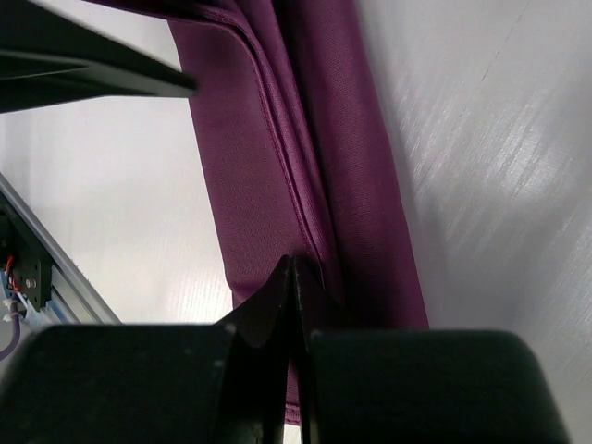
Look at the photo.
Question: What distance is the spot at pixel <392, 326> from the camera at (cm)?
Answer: It's 12.5 centimetres away.

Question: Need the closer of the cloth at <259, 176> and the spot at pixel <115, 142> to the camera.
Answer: It's the cloth at <259, 176>.

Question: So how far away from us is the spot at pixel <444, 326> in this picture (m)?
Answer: 0.121 metres from the camera.

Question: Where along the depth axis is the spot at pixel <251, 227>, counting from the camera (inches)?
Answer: Looks like 6.3 inches.

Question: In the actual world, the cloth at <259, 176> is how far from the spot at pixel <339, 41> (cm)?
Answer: 6.0 centimetres or so.

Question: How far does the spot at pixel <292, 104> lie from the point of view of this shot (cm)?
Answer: Around 13.0 centimetres.

